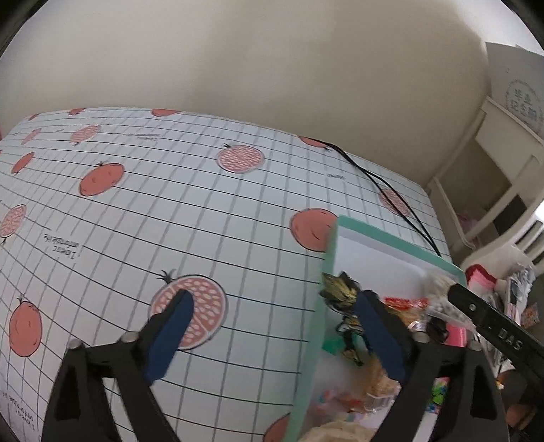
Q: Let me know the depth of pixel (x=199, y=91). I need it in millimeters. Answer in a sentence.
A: I'd say 400 mm.
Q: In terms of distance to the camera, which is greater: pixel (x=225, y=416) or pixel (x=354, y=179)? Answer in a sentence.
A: Pixel (x=354, y=179) is further.
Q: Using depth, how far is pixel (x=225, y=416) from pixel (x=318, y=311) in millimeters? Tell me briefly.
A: Around 119 mm.
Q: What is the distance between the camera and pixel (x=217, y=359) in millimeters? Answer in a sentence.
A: It's roughly 142 mm from the lens.
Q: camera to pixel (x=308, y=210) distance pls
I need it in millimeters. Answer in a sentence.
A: I'd say 264 mm.
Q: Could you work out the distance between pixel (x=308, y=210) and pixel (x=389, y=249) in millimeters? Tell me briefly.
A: 113 mm or so.
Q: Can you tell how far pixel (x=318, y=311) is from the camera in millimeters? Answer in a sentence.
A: Its depth is about 173 mm.
